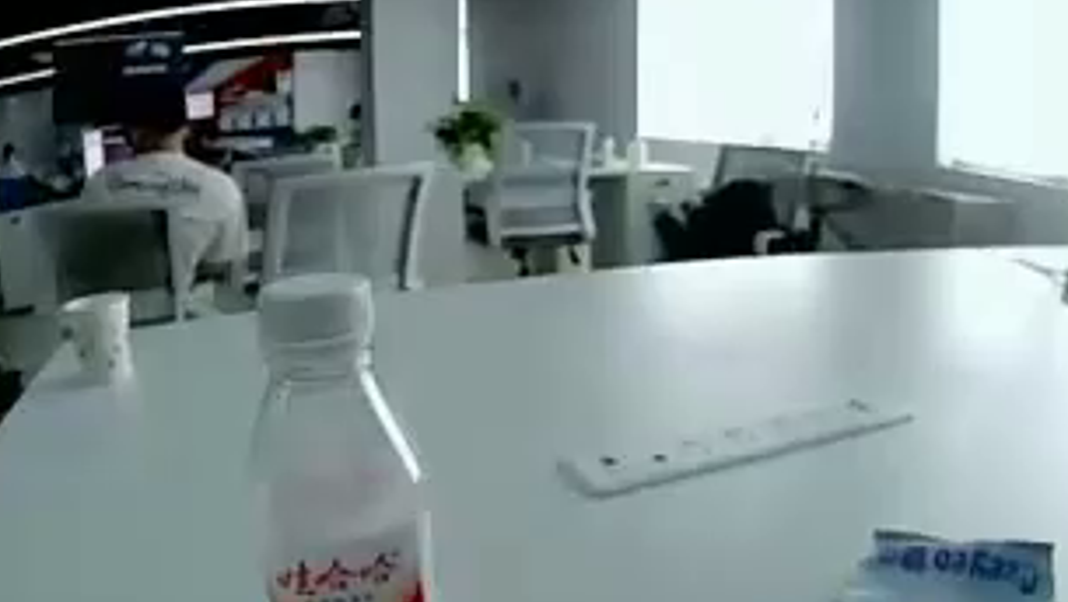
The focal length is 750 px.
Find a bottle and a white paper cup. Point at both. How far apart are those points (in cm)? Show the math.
Bottle: pixel (337, 467), depth ≈ 19.6 cm
White paper cup: pixel (96, 320), depth ≈ 63.4 cm
Difference across the image ≈ 39.8 cm
Depth difference = 63.4 − 19.6 = 43.8 cm
Straight-line distance = √(difference across the image² + depth difference²) = √(39.8² + 43.8²) = 59.2 cm
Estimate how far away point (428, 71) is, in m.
5.185
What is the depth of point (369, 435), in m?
0.201
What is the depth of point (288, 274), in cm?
157.6
